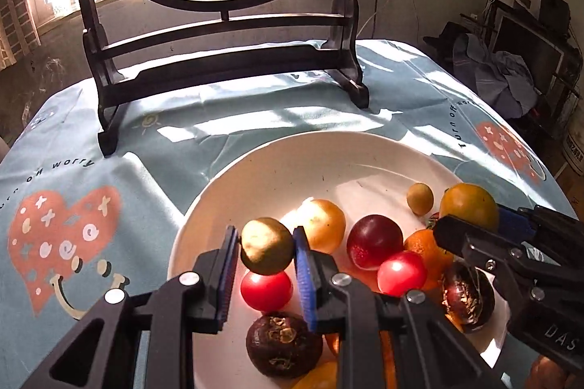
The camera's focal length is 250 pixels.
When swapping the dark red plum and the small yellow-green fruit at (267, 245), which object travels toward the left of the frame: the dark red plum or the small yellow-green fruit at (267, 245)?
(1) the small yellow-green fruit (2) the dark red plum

(2)

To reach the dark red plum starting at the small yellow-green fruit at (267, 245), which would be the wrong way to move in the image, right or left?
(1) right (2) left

(2)

